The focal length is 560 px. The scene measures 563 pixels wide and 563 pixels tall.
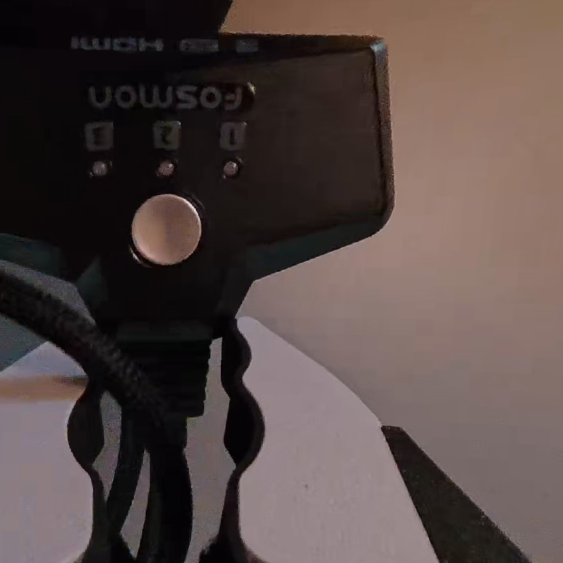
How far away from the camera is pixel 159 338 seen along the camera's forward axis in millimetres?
122

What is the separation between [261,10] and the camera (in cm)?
20.9

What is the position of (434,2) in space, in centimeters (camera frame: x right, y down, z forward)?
(5.1, -9.8, 23.5)

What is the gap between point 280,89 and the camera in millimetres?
117

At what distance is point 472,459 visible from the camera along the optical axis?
0.233m

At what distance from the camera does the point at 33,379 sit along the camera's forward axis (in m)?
0.095

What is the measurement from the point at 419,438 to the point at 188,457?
0.302ft

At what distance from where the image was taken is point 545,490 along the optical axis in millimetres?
245

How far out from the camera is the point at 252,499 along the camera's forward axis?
77mm

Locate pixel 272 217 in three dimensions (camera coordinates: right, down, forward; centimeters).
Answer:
(-0.3, -1.2, 11.7)

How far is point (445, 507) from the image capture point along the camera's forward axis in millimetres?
82

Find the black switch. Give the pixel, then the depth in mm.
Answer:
[163,140], 112 mm
